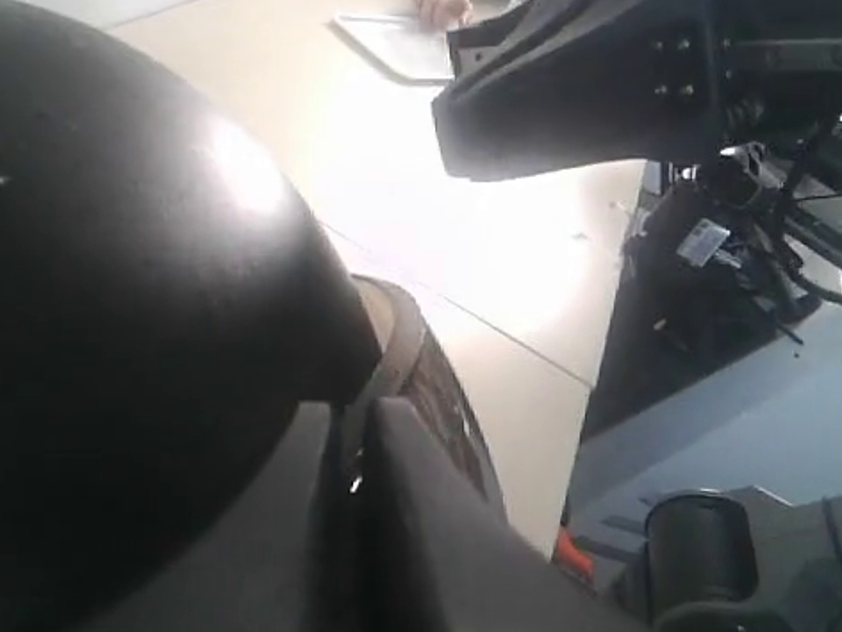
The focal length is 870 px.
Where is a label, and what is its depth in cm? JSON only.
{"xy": [705, 240], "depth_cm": 116.2}
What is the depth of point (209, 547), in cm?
7.7
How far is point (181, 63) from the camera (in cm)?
112.7
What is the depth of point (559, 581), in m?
0.073
